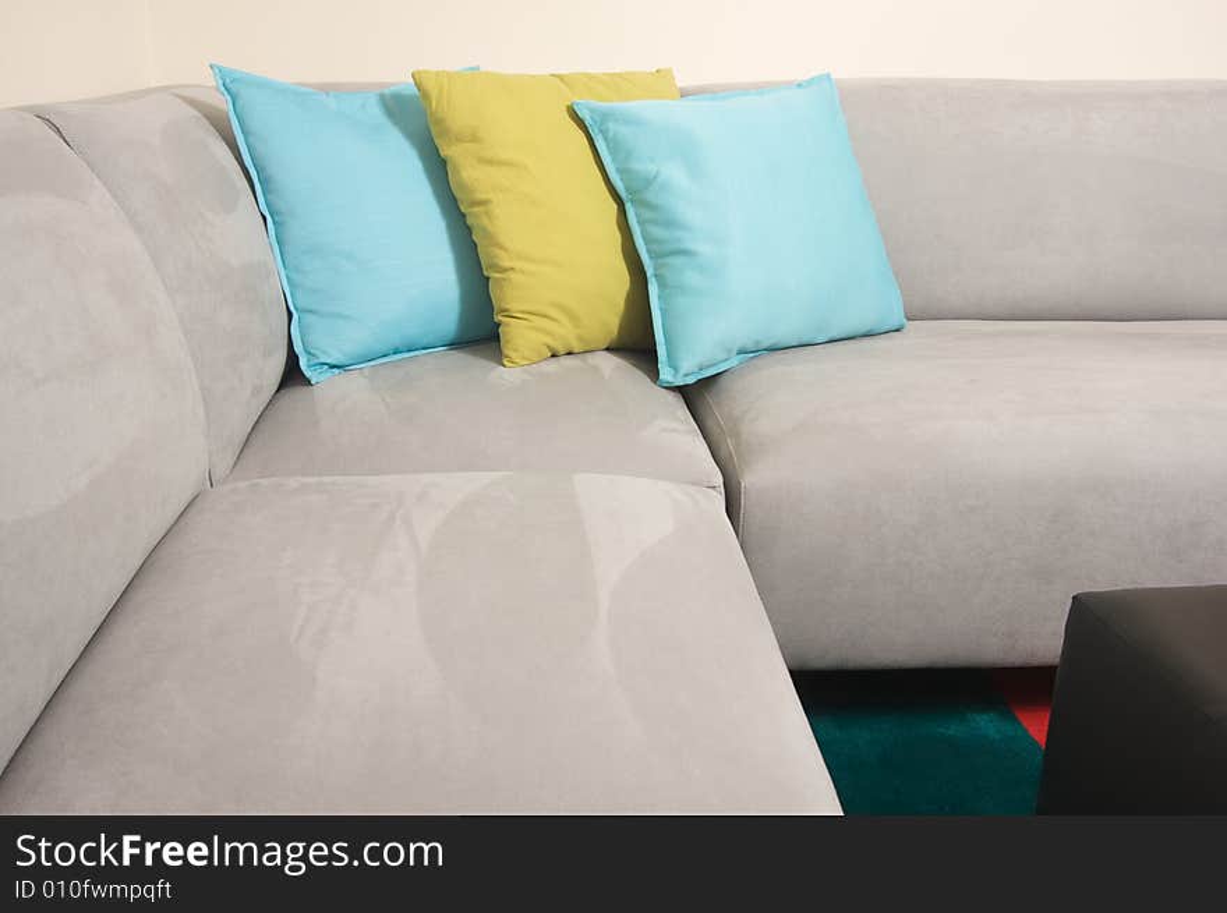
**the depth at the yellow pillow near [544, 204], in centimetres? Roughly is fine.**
The camera is 269 centimetres from the yellow pillow near [544, 204].

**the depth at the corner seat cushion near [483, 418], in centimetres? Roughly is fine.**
The camera is 247 centimetres from the corner seat cushion near [483, 418].

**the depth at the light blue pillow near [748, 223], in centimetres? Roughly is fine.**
The camera is 269 centimetres from the light blue pillow near [748, 223].

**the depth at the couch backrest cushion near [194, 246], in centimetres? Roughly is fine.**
The camera is 238 centimetres from the couch backrest cushion near [194, 246].

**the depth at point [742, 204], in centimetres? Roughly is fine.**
The camera is 269 centimetres from point [742, 204].

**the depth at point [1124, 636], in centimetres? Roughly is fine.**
The camera is 199 centimetres from point [1124, 636].

